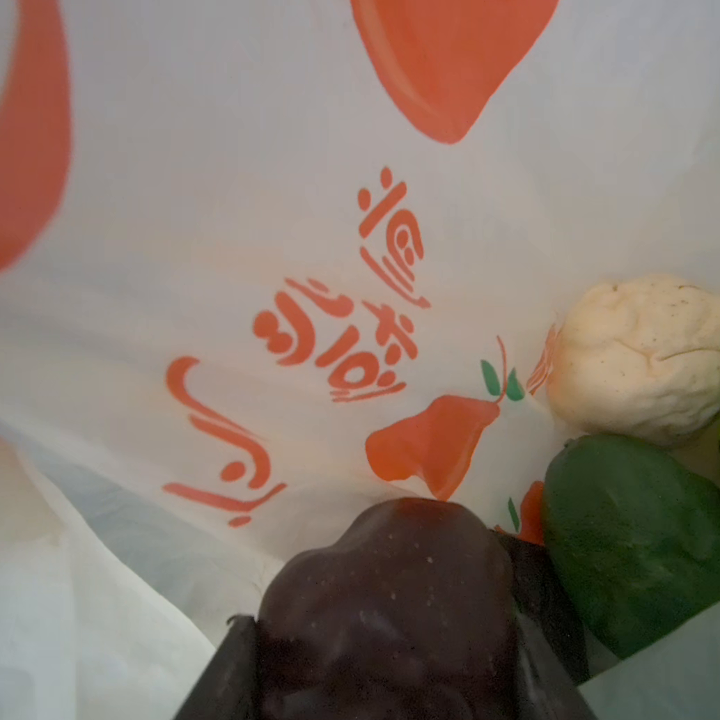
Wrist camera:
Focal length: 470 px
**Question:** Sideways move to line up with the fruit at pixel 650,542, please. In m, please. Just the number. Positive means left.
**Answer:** -0.08

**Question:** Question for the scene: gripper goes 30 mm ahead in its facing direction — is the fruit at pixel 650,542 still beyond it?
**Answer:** yes

